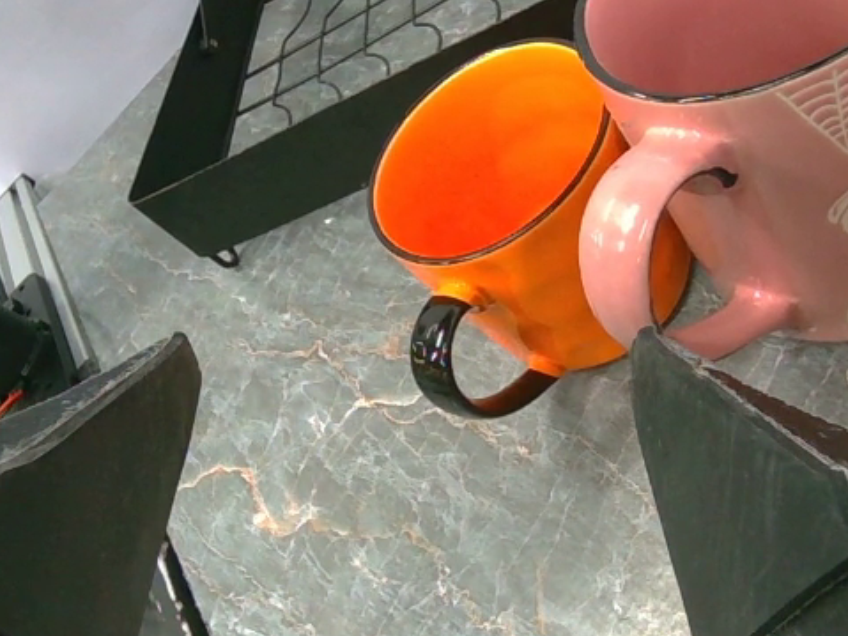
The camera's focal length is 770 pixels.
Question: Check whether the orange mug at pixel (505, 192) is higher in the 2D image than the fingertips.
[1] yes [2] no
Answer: 1

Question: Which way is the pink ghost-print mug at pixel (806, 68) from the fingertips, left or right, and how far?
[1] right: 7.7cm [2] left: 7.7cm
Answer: 1

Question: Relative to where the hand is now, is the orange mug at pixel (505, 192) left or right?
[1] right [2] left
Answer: 1

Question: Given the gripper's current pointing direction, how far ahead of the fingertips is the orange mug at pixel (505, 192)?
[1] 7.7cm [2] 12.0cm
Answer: 2

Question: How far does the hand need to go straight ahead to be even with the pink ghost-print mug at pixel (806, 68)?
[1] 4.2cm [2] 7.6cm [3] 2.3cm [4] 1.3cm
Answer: 1

